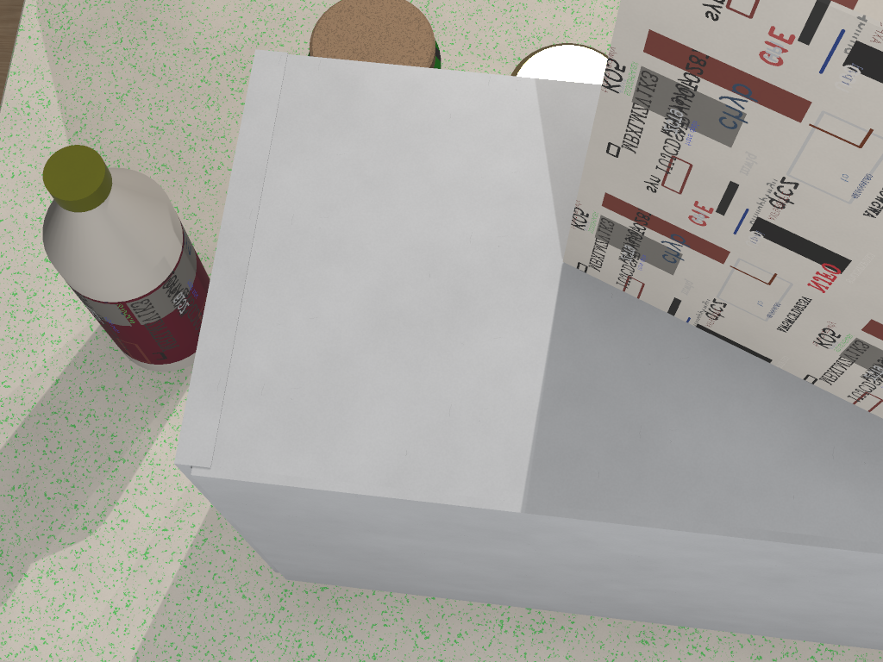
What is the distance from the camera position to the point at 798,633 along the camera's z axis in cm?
67.3

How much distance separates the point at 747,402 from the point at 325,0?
51.0 centimetres

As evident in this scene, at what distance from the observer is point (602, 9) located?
33.31 inches

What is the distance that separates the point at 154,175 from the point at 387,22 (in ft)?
0.66

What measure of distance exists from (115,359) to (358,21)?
260mm

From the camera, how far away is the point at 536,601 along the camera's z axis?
67.3 cm

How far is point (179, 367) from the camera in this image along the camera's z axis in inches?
29.72

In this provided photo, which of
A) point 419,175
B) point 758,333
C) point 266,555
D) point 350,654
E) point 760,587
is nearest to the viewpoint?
point 758,333

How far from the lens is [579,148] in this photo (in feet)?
1.64

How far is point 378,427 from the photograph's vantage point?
45.9 centimetres

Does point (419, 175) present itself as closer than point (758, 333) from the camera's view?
No

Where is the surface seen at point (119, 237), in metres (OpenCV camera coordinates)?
(-0.163, -0.047, 0.607)

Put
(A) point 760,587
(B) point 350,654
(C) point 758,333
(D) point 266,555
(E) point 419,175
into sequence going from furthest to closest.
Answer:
(B) point 350,654 > (D) point 266,555 > (A) point 760,587 > (E) point 419,175 > (C) point 758,333

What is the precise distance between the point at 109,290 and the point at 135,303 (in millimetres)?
25

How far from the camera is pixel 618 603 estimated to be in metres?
0.64

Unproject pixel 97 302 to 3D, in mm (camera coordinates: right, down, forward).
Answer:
(-185, -15, 647)

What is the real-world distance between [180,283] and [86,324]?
0.438 feet

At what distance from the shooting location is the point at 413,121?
50.3cm

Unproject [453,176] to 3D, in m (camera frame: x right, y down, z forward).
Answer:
(0.005, -0.064, 0.494)

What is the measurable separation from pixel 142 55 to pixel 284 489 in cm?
47.9

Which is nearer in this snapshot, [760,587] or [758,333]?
[758,333]

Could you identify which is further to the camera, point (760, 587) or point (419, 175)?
point (760, 587)

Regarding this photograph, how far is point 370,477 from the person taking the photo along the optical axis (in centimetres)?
45.2
